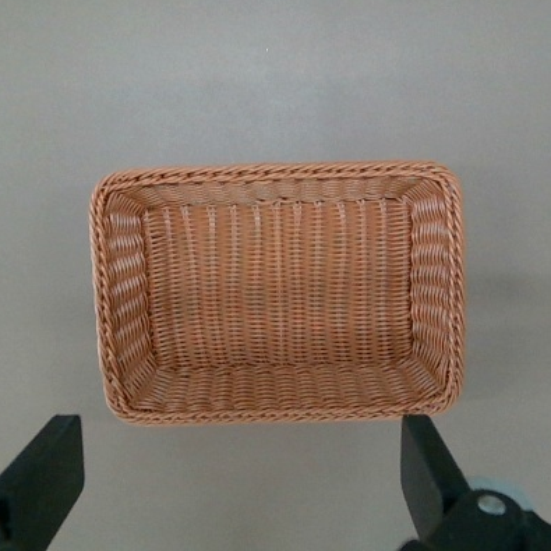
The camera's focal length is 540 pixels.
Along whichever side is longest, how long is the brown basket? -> 33.7 centimetres.
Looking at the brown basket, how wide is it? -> 23.9 centimetres.
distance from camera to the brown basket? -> 55.8 centimetres.
